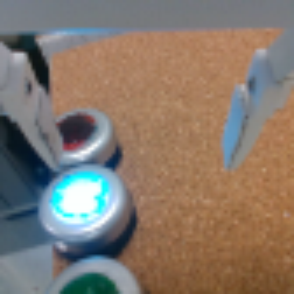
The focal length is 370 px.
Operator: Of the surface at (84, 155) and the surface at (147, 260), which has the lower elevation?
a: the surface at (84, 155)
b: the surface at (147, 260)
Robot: b
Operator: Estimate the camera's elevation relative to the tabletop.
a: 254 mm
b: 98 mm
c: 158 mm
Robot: a
